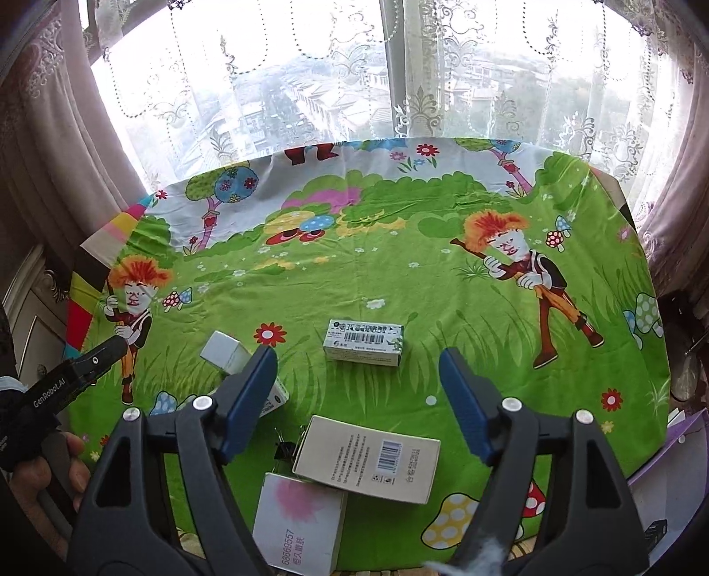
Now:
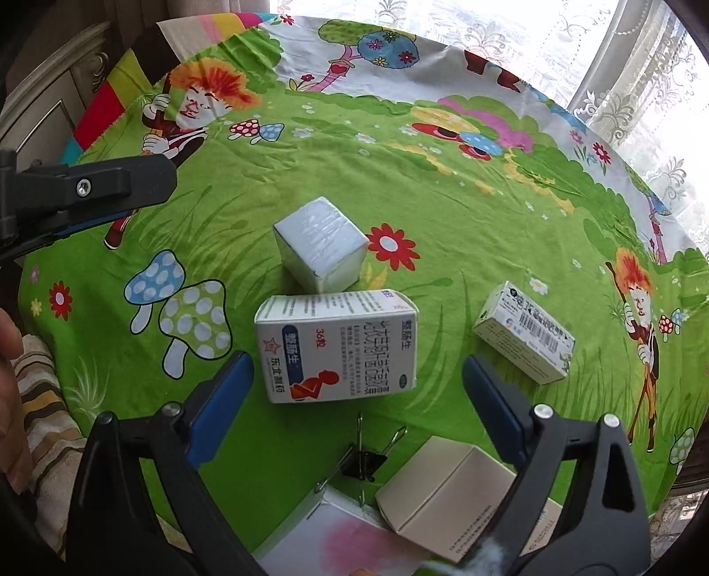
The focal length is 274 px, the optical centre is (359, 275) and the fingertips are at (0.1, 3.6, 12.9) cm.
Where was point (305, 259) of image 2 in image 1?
[217, 365]
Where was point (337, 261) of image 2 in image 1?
[229, 358]
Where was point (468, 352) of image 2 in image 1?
[332, 370]
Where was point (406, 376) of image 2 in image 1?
[277, 396]
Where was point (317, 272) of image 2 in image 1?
[224, 368]
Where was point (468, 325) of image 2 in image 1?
[326, 356]
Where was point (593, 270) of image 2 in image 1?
[434, 258]
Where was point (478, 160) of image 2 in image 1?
[315, 240]
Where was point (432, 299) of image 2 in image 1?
[299, 352]
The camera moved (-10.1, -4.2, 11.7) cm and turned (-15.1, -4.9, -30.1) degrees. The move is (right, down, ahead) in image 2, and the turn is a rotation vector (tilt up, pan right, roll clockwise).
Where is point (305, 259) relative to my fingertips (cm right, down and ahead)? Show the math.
In image 1: (217, 365)
Lens distortion: too large to triangulate
Depth ≈ 12.9 cm
Right of the camera = (x - centre x) * depth / focal length = (305 - 359) * 12.9 / 274 = -2.5 cm
Down from the camera = (y - centre y) * depth / focal length = (259 - 275) * 12.9 / 274 = -0.8 cm
Offset = (right, down, depth) - fingertips = (-2.5, -0.8, 12.9) - (0.1, 3.6, 12.9) = (-2.6, -4.4, 0.0) cm
Between the fingers? no
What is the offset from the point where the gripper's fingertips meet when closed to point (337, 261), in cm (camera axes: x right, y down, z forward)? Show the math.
In image 1: (229, 358)
Lens distortion: too large to triangulate
Depth ≈ 12.9 cm
Right of the camera = (x - centre x) * depth / focal length = (337 - 359) * 12.9 / 274 = -1.0 cm
Down from the camera = (y - centre y) * depth / focal length = (261 - 275) * 12.9 / 274 = -0.7 cm
Offset = (right, down, depth) - fingertips = (-1.0, -0.7, 12.9) - (0.1, 3.6, 12.9) = (-1.1, -4.3, 0.0) cm
Between the fingers? no
